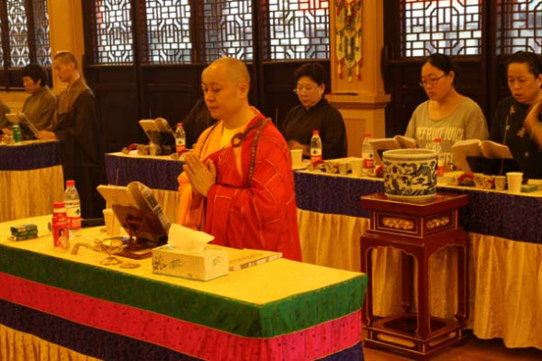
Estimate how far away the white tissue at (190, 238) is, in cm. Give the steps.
Edge pixels: (169, 228), (211, 241)
Physical span ≈ 14.0 cm
Span in the image = √((211 - 169)² + (241 - 228)²) = 44 px
Focal length ≈ 910 px
Depth = focal length × physical span / span in the image = 910 × 14.0 / 44 = 289.5 cm
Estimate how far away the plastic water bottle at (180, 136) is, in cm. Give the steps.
Edge pixels: (178, 122), (181, 153)
Physical span ≈ 20.9 cm
Span in the image = √((181 - 178)² + (153 - 122)²) = 31 px
Depth = focal length × physical span / span in the image = 910 × 20.9 / 31 = 613.5 cm
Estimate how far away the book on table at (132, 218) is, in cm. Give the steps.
Edge pixels: (128, 184), (147, 256)
Physical span ≈ 26.6 cm
Span in the image = √((147 - 128)² + (256 - 184)²) = 74 px
Depth = focal length × physical span / span in the image = 910 × 26.6 / 74 = 327.1 cm
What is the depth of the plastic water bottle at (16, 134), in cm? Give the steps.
Edge pixels: (15, 123), (17, 142)
Physical span ≈ 15.3 cm
Span in the image = √((17 - 15)² + (142 - 123)²) = 19 px
Depth = focal length × physical span / span in the image = 910 × 15.3 / 19 = 732.8 cm
